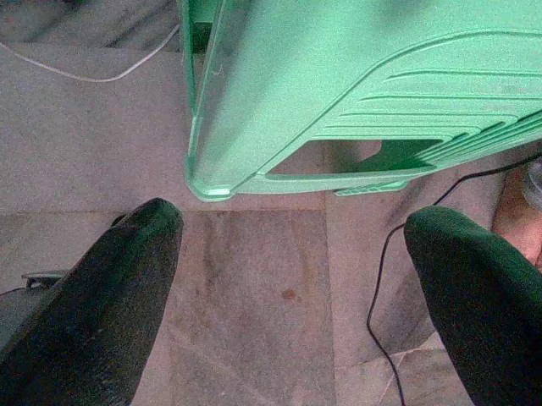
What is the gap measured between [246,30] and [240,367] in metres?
0.627

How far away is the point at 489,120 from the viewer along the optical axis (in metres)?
0.288

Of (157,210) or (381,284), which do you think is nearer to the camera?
(157,210)

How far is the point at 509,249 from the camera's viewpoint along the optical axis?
0.070 metres

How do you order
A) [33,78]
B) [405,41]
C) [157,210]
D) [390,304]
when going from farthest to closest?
[390,304]
[33,78]
[405,41]
[157,210]

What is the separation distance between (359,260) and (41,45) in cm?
69.7

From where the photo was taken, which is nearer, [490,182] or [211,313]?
[211,313]

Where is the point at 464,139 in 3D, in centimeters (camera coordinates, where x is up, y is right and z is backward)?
(6.1, 19.8, -35.1)

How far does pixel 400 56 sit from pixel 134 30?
0.615 meters

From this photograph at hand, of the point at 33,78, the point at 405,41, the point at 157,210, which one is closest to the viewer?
the point at 157,210

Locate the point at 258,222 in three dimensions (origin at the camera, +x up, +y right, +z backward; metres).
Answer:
(-0.045, -0.025, -0.652)

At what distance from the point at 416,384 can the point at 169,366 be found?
488 millimetres

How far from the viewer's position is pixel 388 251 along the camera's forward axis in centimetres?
68.6

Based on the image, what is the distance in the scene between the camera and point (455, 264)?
77 mm

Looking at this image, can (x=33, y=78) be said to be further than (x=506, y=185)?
No

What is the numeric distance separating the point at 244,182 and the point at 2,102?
1.559 ft

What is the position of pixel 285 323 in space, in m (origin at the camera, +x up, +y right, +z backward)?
(-0.236, 0.026, -0.650)

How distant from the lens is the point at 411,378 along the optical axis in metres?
0.690

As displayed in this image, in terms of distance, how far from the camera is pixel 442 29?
13.2 centimetres

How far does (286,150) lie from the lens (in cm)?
26.2

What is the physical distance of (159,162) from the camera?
0.624m

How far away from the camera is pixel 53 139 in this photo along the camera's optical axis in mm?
594

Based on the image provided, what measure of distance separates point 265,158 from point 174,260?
0.665ft
